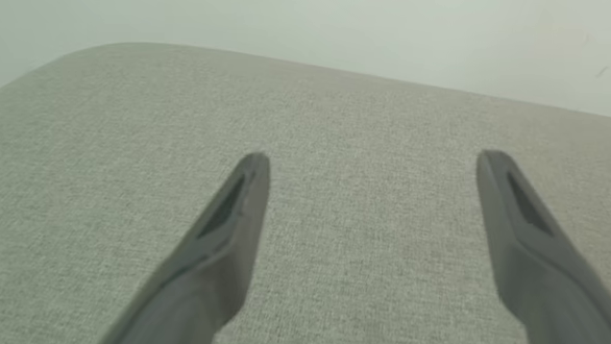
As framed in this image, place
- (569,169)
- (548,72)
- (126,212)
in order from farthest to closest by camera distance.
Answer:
(548,72)
(569,169)
(126,212)

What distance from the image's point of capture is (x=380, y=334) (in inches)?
9.00

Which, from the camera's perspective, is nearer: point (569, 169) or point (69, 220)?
point (69, 220)

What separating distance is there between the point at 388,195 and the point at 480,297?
0.281 ft

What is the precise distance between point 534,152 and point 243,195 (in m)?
0.325

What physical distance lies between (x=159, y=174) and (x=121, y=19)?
0.436 m

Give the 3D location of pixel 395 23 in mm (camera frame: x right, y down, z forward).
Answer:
(112, -187, 616)

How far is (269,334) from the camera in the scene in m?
0.228

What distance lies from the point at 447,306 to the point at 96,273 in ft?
0.554

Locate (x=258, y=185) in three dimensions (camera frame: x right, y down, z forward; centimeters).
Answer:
(-0.9, 0.2, 10.0)

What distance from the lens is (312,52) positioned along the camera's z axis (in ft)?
2.143

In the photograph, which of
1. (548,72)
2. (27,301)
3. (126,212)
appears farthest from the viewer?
(548,72)

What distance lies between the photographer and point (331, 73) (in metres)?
0.483

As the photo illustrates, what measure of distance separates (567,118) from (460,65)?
22.3 cm

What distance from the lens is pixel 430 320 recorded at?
23.5cm

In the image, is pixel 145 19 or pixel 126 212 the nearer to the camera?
pixel 126 212

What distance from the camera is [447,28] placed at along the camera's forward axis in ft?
1.994

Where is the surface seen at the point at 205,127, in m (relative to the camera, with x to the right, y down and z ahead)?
(-0.069, -0.032, 0.364)

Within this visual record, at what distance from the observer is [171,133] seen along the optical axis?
35.5cm

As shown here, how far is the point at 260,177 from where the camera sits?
4.03 inches

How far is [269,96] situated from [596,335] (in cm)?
36.7

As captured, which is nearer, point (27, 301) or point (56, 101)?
point (27, 301)

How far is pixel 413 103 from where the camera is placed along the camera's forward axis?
1.391 feet
